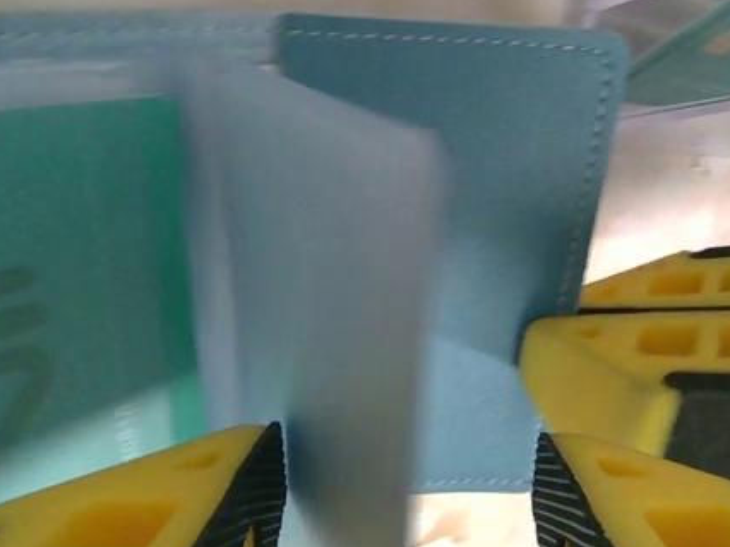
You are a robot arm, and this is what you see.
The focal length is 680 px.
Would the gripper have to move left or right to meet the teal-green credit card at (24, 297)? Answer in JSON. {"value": "left"}
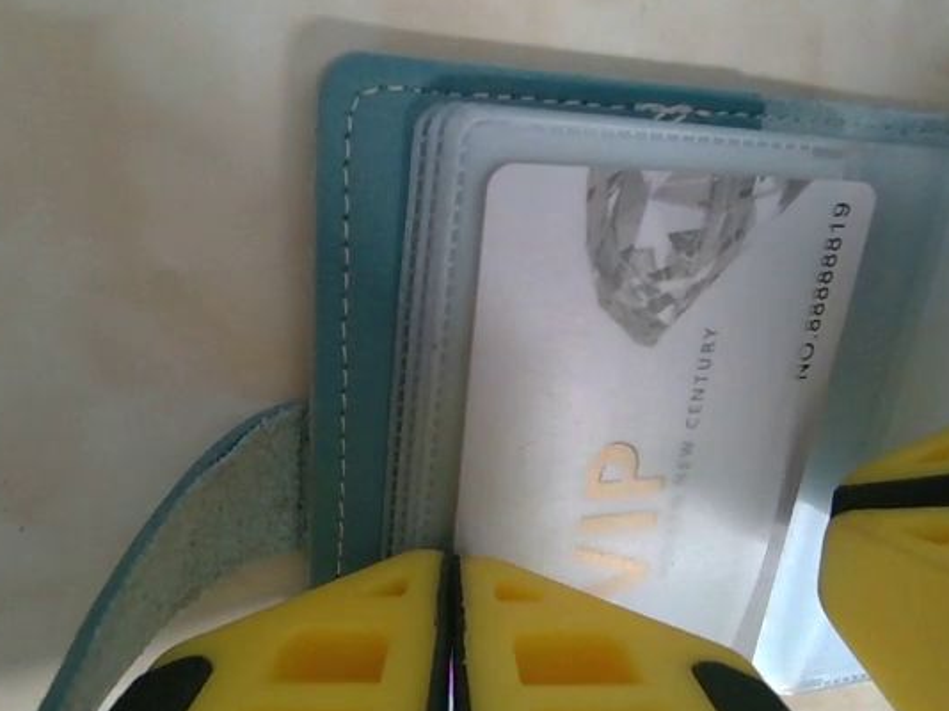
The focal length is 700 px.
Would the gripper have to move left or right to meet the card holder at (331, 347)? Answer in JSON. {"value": "left"}
